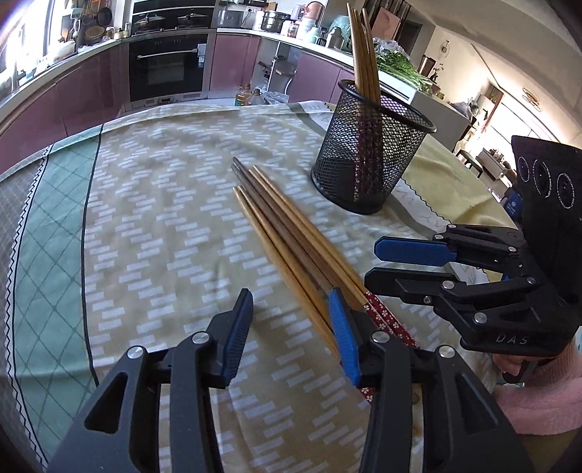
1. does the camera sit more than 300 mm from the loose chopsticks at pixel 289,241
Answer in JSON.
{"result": false}
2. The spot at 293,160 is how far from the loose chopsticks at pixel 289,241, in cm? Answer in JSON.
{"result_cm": 10.4}
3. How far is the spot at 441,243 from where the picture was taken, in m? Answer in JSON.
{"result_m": 0.130}
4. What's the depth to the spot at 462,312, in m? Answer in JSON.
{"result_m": 0.080}
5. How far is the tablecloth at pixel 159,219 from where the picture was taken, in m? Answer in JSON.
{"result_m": 0.142}
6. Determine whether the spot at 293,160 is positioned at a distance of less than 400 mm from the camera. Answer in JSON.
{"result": true}
